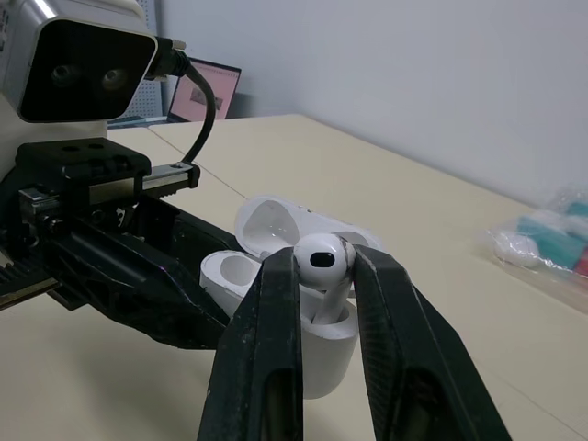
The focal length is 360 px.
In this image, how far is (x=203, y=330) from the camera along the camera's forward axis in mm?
95

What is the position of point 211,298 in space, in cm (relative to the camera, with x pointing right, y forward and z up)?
(-2.3, 10.1, -2.1)

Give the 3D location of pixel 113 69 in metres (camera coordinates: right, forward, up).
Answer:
(-0.060, 0.118, 0.051)

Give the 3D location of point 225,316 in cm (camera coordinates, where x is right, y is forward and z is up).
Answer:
(-1.9, 9.7, -2.5)

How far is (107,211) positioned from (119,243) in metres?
0.027

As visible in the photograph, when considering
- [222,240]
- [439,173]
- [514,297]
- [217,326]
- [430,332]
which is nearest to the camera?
[430,332]

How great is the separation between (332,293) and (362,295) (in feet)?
0.045

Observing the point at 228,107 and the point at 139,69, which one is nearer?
the point at 139,69

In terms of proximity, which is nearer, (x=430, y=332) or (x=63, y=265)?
(x=430, y=332)

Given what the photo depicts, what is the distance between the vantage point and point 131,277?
10.0cm

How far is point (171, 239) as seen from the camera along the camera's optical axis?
0.463ft

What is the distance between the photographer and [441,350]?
2.43 inches

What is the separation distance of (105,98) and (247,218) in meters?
0.065

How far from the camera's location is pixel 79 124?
13.1 cm

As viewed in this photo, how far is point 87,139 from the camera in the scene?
0.450ft

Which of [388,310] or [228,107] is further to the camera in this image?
[228,107]

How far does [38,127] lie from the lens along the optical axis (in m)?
0.120

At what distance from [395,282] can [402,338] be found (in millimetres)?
15

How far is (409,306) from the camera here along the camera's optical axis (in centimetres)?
6.8

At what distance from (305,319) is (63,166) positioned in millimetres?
89

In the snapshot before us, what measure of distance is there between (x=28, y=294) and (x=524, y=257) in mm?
453

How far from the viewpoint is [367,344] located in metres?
0.078

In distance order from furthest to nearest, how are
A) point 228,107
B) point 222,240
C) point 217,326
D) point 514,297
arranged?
point 228,107, point 514,297, point 222,240, point 217,326
